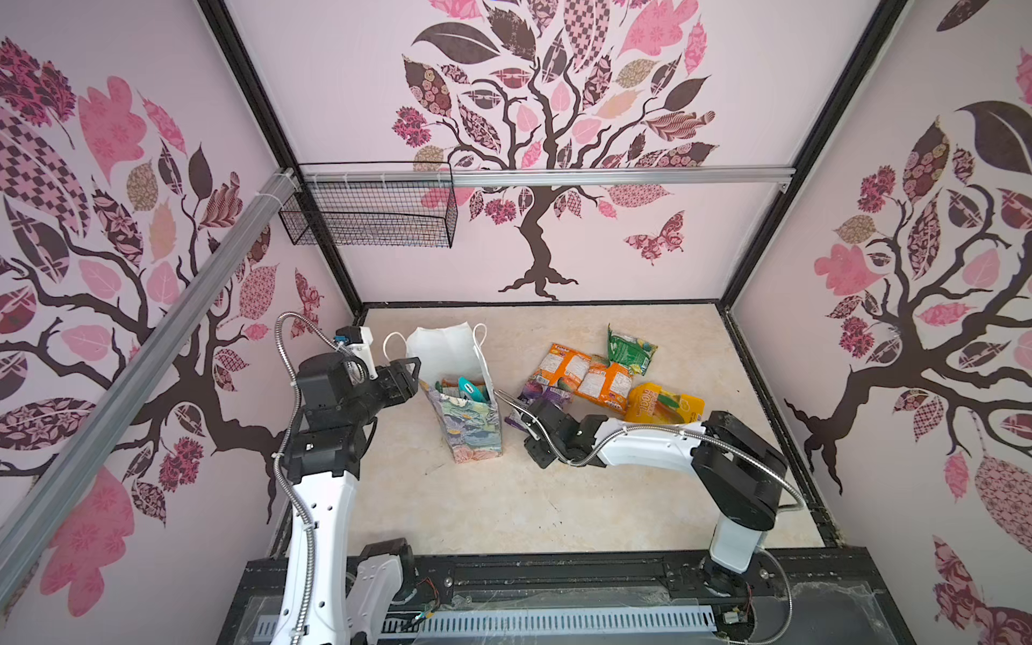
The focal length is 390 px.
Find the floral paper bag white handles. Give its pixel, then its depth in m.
(459, 391), 0.823 m
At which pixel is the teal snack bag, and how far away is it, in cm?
(466, 386), 81.7 cm
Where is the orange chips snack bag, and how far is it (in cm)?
(446, 387), 95.2 cm
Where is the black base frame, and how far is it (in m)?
(766, 611), 0.728 m
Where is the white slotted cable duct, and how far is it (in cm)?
(694, 618), 72.1 cm
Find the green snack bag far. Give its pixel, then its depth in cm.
(636, 354), 106.2 cm
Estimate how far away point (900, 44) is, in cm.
71.3
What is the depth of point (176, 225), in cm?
62.4
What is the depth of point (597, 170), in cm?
95.0
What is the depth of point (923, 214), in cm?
66.6
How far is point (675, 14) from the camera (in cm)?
71.9
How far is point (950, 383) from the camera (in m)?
0.629
